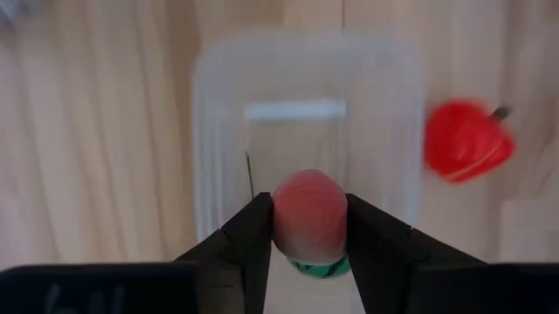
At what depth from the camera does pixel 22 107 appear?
224 millimetres

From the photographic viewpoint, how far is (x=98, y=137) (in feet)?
0.754

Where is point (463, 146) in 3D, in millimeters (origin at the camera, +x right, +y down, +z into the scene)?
(128, -9, 197)

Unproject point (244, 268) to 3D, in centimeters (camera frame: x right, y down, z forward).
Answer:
(-0.8, 2.3, 6.0)

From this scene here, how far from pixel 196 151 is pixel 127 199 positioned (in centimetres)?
7.2

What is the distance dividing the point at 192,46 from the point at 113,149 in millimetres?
107

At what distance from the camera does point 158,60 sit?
8.86 inches

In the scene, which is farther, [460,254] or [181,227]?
[181,227]

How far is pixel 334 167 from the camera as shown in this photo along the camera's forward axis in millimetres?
243

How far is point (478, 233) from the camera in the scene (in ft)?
0.845

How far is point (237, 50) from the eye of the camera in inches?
8.96

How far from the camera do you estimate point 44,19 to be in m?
0.217

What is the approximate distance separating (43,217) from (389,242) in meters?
0.283

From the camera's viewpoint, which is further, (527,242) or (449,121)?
(527,242)

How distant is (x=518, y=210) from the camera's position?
257mm

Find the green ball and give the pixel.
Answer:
(319, 267)

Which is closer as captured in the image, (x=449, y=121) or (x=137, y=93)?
(x=449, y=121)

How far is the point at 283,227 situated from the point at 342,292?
20.4 centimetres
